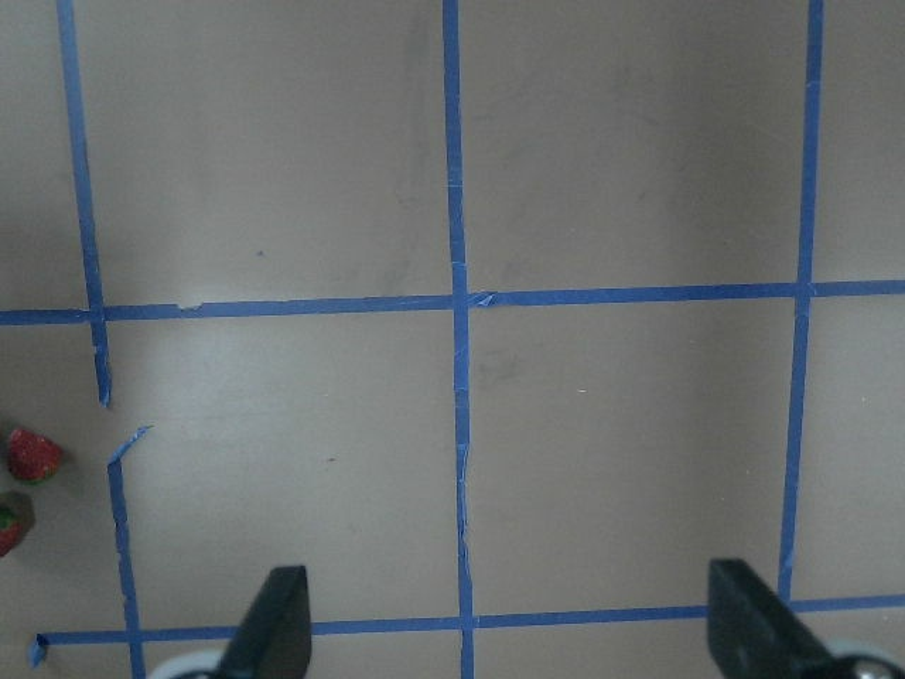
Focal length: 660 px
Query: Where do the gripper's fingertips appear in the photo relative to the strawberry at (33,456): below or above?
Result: below
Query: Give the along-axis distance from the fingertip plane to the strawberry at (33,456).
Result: about 25.9 cm
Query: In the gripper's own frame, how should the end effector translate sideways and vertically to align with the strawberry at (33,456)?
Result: left: 28.9 cm and down: 4.4 cm
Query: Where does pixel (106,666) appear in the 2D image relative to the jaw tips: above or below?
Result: below
